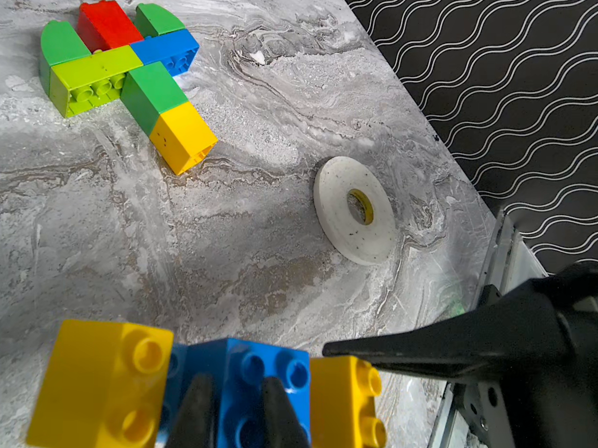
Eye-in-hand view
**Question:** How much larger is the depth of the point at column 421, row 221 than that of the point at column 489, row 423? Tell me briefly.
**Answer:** Around 0.316 m, I think.

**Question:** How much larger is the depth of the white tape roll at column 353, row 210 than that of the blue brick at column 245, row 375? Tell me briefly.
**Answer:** Around 0.292 m, I think.

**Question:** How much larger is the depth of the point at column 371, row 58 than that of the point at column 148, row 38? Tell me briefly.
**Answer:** Around 0.317 m, I think.

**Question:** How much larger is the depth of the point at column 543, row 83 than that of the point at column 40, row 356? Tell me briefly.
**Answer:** Around 0.392 m, I think.

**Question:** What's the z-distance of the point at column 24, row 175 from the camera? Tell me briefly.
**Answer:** 0.181 m from the camera.

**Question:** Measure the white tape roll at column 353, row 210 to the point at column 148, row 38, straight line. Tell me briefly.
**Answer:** Estimated: 0.264 m.

